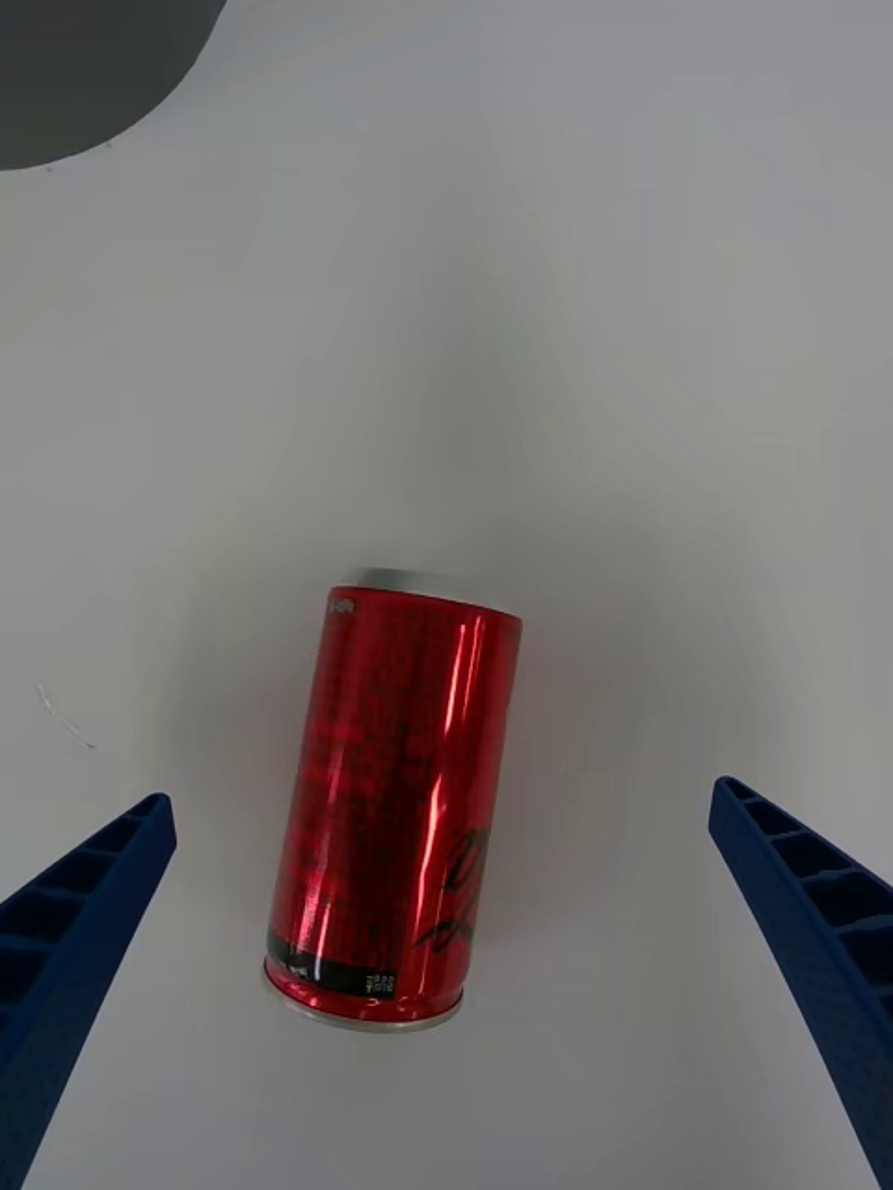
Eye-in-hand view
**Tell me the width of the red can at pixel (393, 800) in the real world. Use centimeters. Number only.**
5.0

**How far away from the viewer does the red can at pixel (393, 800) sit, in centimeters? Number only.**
16.7

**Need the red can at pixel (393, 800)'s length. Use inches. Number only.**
4.7

